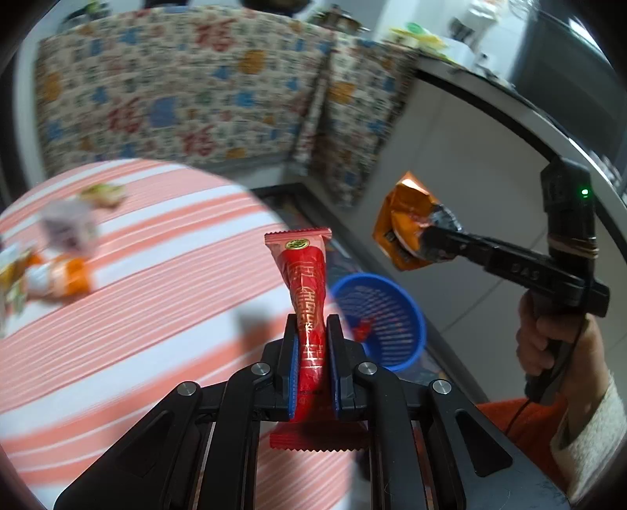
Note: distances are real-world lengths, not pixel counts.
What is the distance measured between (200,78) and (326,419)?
30.09 inches

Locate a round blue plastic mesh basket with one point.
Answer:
(386, 318)

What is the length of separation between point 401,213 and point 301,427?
0.14 meters

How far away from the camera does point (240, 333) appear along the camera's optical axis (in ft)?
0.66

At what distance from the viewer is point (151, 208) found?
26.9 centimetres

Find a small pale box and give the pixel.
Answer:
(71, 228)

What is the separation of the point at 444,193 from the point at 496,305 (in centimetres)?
34.0

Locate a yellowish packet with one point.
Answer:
[104, 193]

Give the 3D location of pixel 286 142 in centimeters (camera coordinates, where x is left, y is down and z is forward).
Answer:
(9.5, -44.9, 85.4)

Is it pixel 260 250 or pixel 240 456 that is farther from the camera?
pixel 260 250

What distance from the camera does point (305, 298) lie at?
0.11 meters

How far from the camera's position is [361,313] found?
2.147ft

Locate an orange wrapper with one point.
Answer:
[67,275]

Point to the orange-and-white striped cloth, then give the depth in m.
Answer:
[157, 283], 0.207 m

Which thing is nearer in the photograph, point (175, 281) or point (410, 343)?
point (175, 281)

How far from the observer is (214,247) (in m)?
0.26

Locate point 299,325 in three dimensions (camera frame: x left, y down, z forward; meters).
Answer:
(0.005, 0.029, 0.105)

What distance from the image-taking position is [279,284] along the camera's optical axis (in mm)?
249

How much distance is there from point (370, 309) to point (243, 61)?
0.80 meters

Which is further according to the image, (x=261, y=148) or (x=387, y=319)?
(x=261, y=148)

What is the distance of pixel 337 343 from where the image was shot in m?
0.09

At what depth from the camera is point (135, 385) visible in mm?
139
